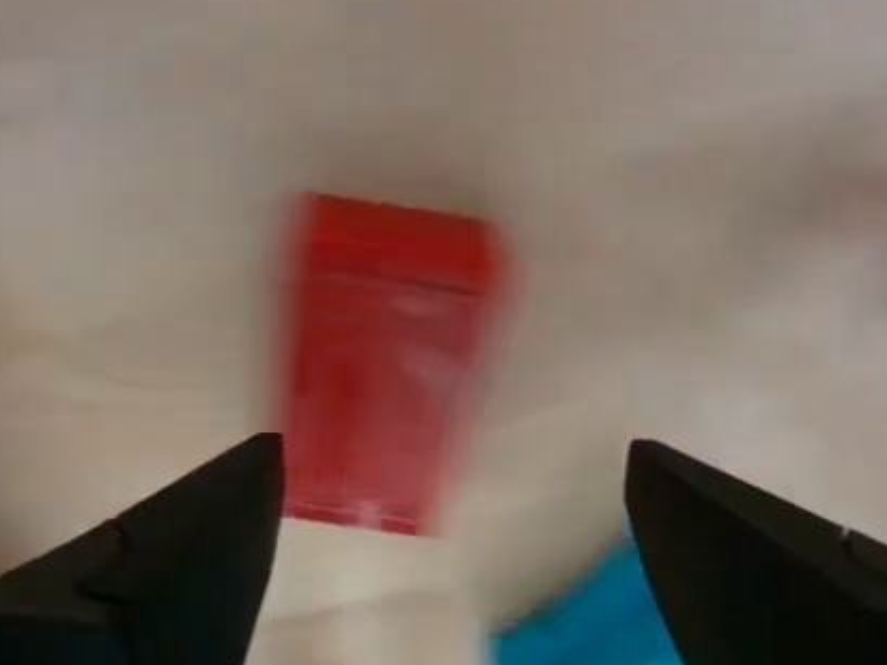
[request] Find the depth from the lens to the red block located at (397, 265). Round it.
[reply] 4 inches
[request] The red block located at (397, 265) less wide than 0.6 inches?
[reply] nope
